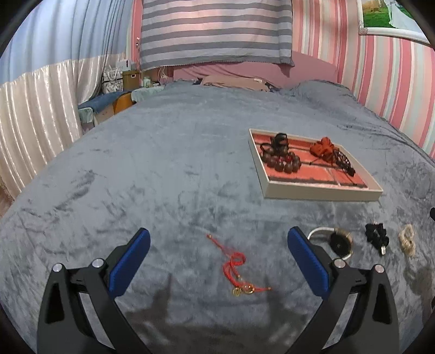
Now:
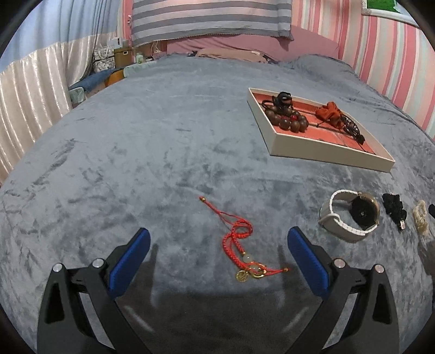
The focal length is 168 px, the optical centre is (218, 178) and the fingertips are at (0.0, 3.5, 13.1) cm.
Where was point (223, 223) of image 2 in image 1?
[224, 254]
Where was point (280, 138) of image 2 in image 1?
[272, 185]
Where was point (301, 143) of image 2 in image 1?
[290, 188]
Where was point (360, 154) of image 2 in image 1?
[346, 191]
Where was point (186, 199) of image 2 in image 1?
[196, 235]
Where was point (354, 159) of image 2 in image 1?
[340, 195]
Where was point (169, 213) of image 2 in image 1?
[183, 246]
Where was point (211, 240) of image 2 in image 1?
[215, 266]
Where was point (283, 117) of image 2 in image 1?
[278, 159]
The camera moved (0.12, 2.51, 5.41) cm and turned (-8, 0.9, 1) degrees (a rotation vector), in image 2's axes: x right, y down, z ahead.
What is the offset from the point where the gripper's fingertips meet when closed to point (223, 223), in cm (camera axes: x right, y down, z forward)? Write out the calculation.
Match in image 1: (224, 254)
Lens distortion: small
With the camera's turn undone = (224, 254) rotated by (8, -0.9, -1) degrees = (222, 227)
Shift in y = 227 − 223 = 4 px, too small to triangulate
Depth ≈ 14.8 cm
Right of the camera = (x − centre x) × depth ÷ focal length = (223 − 218) × 14.8 ÷ 168 = 0.4 cm
Down from the camera = (y − centre y) × depth ÷ focal length = (223 − 178) × 14.8 ÷ 168 = 4.0 cm
Offset = (right, down, depth) − fingertips = (0.4, 4.0, 14.8) − (0.0, 3.5, 13.1) = (0.4, 0.5, 1.7) cm
Would closing now pinch that exact spot? no
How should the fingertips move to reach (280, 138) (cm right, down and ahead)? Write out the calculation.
Match in image 1: (272, 185)
Lens distortion: too large to triangulate
Depth ≈ 20.1 cm
Right of the camera ≈ 8.1 cm
Down from the camera ≈ -5.2 cm
Offset = (right, down, depth) − fingertips = (8.1, -5.2, 20.1) − (0.0, 3.5, 13.1) = (8.1, -8.7, 7.0) cm
Would closing now pinch that exact spot? no
